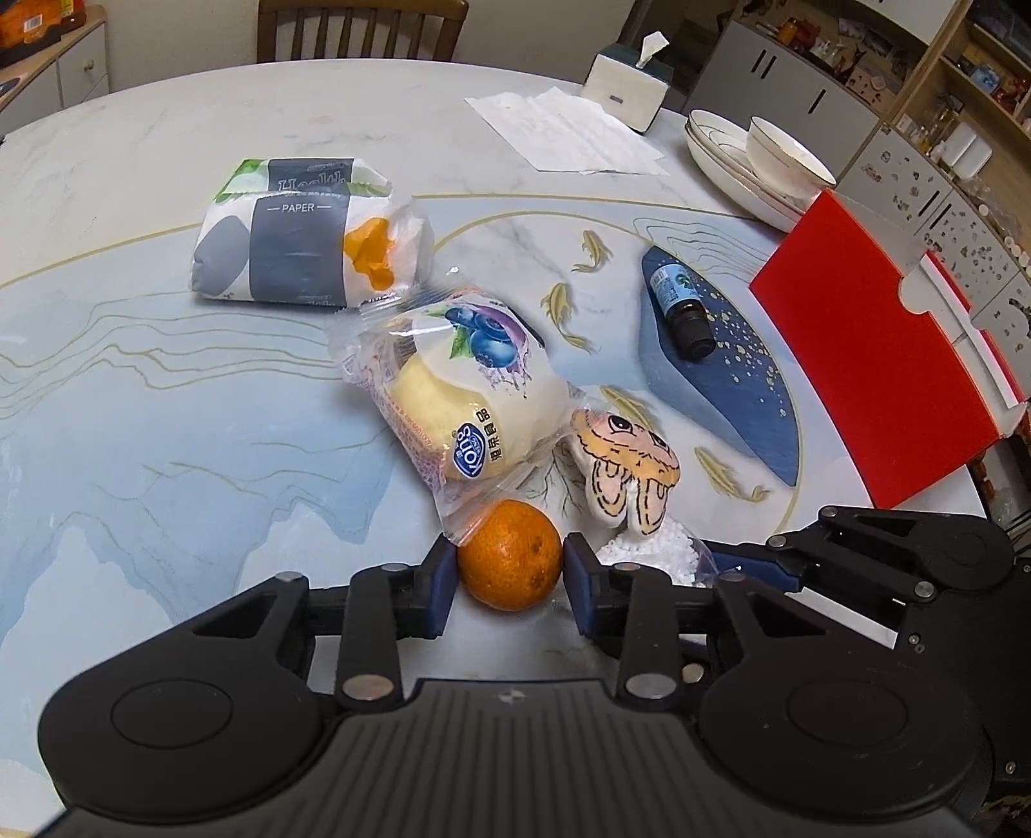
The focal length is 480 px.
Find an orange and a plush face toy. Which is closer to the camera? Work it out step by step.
Orange: pixel (510, 555), depth ≈ 13.8 cm
Plush face toy: pixel (629, 471), depth ≈ 17.4 cm
Depths: 13.8 < 17.4
Closer: orange
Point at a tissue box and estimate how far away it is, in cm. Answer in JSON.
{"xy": [629, 84], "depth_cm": 41.2}
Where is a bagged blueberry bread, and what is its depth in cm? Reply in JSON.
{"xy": [464, 394], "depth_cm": 15.4}
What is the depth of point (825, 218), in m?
0.259
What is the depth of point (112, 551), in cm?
12.8
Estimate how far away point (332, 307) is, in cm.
21.2
